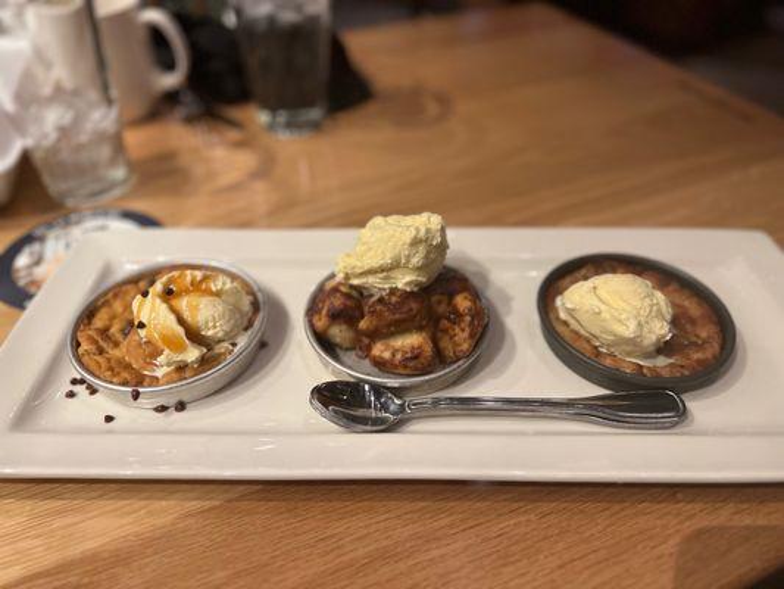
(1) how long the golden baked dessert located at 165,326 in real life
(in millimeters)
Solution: Approximately 94 millimeters.
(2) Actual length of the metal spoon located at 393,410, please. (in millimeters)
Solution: Approximately 179 millimeters.
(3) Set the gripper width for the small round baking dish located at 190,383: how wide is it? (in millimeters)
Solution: Approximately 93 millimeters.
